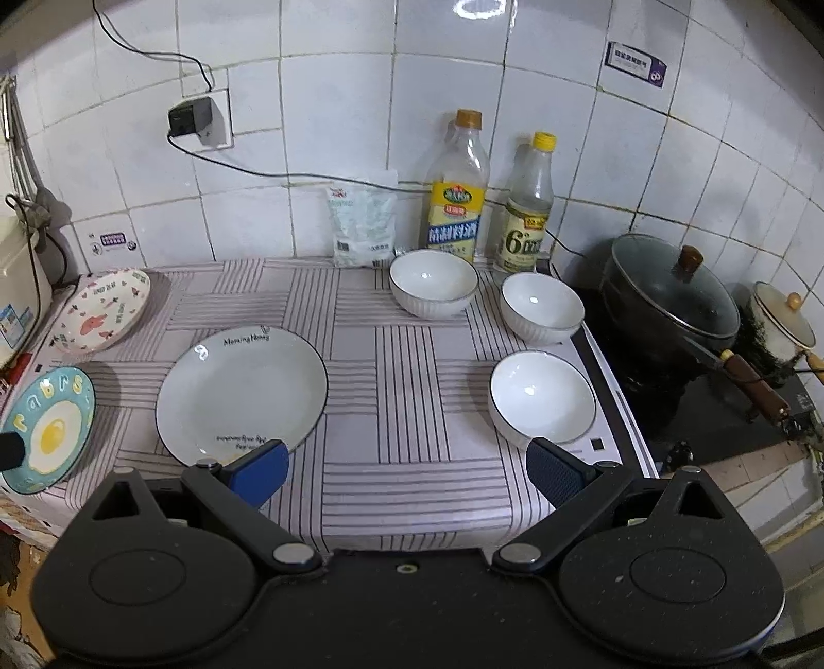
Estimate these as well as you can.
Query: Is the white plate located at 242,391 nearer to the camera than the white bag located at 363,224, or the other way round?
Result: The white plate.
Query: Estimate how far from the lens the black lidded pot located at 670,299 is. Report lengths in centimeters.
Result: 50.7 centimeters.
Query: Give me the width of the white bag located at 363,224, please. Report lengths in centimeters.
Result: 9.4 centimeters.
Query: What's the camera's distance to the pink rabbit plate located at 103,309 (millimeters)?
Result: 519 millimeters.
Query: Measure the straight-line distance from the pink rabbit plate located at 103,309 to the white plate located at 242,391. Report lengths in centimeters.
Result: 37.4 centimeters.
